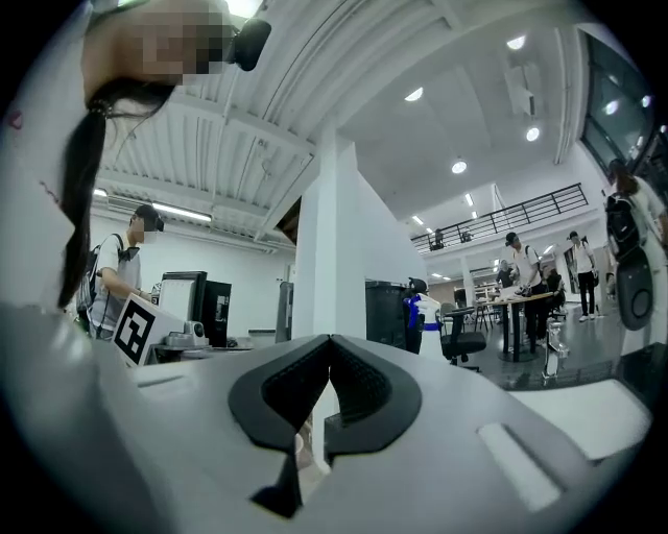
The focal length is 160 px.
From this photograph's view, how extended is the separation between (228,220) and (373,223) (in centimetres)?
307.1

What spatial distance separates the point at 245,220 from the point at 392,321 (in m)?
3.40

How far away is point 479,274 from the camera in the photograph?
478.4cm

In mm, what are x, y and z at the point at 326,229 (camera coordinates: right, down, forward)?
(-55, -213, 957)

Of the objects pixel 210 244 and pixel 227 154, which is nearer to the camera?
pixel 227 154

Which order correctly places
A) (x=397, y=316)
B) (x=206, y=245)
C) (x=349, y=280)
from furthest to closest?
(x=206, y=245), (x=397, y=316), (x=349, y=280)

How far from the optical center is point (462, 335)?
113.4 cm

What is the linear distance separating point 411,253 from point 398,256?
2.644 ft

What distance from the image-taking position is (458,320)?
3.456ft

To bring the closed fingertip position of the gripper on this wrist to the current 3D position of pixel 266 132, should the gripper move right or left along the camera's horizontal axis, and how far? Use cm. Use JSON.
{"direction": "left", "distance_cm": 67.1}

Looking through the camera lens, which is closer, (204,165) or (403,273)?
(204,165)

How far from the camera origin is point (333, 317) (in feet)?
2.50

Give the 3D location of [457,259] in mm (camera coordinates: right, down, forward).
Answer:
(4369, -190, 4792)

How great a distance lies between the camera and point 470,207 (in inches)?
222.69

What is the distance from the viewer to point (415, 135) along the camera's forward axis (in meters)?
3.51

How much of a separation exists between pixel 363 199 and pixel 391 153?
3.37 meters

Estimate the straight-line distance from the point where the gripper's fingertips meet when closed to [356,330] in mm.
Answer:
786

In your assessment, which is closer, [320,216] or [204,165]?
[320,216]

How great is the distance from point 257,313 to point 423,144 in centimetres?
682.3

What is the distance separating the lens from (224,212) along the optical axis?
2740 mm

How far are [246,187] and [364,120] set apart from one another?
6.462ft

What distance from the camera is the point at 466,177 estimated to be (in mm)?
4469

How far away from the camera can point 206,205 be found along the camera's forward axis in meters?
2.44

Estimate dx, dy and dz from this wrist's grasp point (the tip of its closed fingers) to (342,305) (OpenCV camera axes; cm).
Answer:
(4.7, 15.6, 68.8)

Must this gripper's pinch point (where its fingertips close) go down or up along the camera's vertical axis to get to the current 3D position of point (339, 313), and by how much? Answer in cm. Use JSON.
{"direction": "down", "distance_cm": 19.4}

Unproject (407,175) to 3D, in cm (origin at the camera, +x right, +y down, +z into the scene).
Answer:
(268.2, -329.0, 508.4)

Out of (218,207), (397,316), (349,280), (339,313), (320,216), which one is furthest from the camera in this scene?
(218,207)
